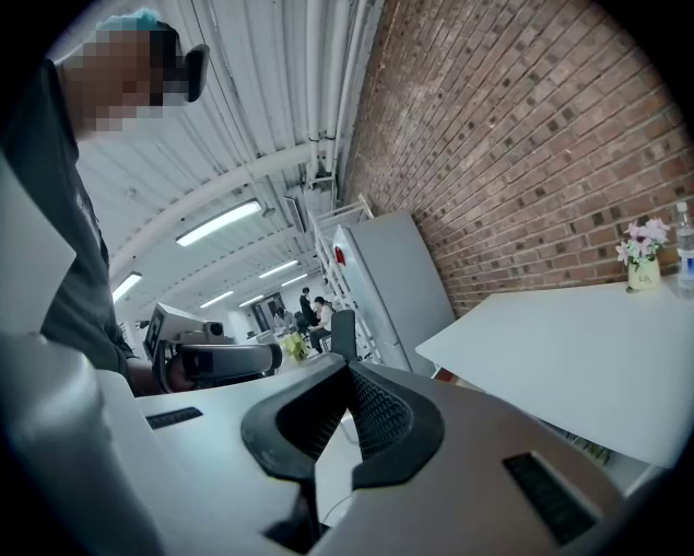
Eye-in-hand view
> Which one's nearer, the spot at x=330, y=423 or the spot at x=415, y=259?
the spot at x=330, y=423
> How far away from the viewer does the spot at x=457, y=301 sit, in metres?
1.092 meters
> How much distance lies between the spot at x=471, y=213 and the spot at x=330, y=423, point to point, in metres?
1.042 meters
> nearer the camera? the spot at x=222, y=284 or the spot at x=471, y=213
the spot at x=471, y=213
